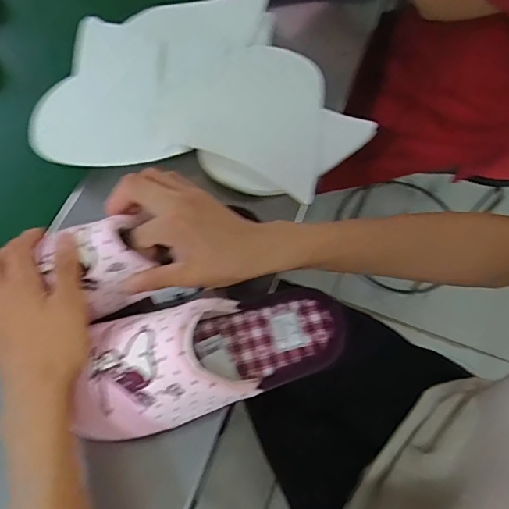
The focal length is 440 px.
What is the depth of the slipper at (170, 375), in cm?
36.6
